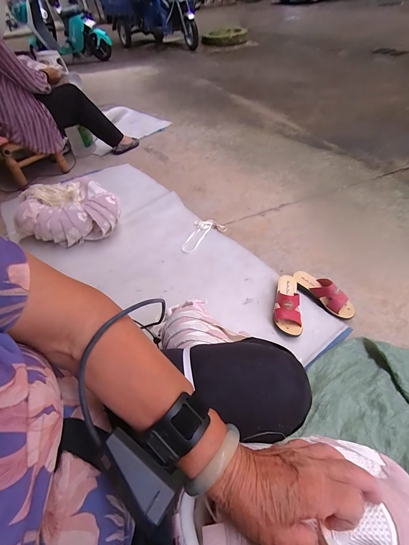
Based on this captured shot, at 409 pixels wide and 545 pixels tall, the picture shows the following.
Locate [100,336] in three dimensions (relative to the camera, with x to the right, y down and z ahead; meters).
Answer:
(-0.093, 0.057, 0.232)

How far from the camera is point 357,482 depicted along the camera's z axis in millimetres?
225

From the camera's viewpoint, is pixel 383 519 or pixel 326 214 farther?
pixel 326 214

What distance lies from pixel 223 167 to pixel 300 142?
70.2 centimetres

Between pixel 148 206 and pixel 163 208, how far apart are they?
0.098m

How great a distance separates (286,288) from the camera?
90.5 cm

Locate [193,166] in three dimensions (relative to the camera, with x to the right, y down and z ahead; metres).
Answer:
(-0.068, -0.656, 1.608)

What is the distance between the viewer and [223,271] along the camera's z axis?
102.1 centimetres

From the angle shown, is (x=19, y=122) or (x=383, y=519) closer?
(x=383, y=519)

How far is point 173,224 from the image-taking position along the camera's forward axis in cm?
124.3

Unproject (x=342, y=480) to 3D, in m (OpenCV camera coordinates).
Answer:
(0.118, 0.178, 0.223)

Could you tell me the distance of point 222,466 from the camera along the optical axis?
0.218 meters

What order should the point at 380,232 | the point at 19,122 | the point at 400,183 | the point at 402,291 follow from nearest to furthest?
the point at 402,291 → the point at 380,232 → the point at 19,122 → the point at 400,183

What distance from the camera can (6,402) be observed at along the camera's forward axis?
0.156m

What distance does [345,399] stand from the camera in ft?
2.302

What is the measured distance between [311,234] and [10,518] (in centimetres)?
116.3

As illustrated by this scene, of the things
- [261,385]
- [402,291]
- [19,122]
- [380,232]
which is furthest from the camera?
[19,122]

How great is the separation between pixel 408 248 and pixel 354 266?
298mm

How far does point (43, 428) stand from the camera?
185mm

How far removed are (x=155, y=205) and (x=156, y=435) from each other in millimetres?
1257

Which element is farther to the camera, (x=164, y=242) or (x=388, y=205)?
(x=388, y=205)

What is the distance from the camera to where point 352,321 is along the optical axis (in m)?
0.847

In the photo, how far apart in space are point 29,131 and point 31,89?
18.8 centimetres
